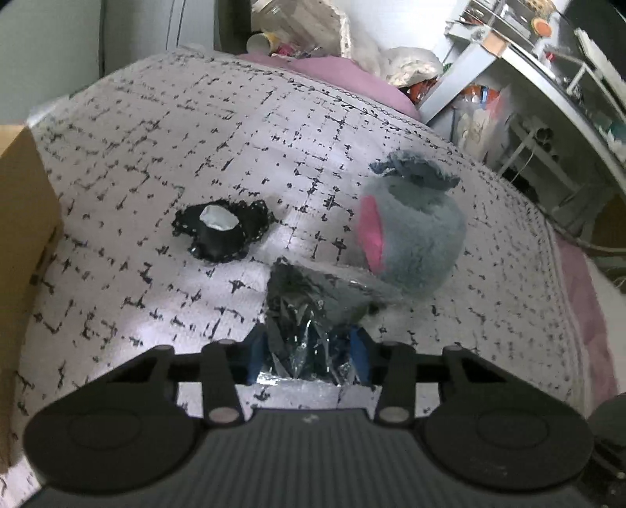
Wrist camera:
farther object (point x=214, y=67 | point x=160, y=82):
point x=214, y=67
3D distance between point x=286, y=247 and point x=313, y=118:
20.1cm
further back: point x=313, y=118 or point x=288, y=389:
point x=313, y=118
depth to point x=286, y=247:
21.7cm
point x=428, y=37 vs point x=302, y=242 farther:
point x=428, y=37
